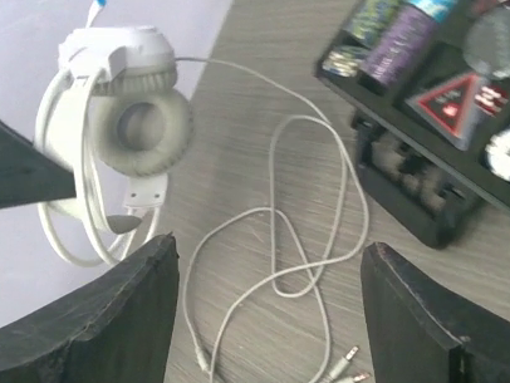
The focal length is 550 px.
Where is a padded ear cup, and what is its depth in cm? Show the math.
Location: (138, 162)
Opposite edges: (139, 94), (148, 176)
Size in pixels = √((148 − 139)² + (176 − 94)²) = 82 px
Actual size ≈ 6.4 cm
Depth = focal length × actual size / size in pixels = 550 × 6.4 / 82 = 42.9 cm
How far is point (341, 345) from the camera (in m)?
0.48
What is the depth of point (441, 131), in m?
0.43
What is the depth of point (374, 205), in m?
0.51
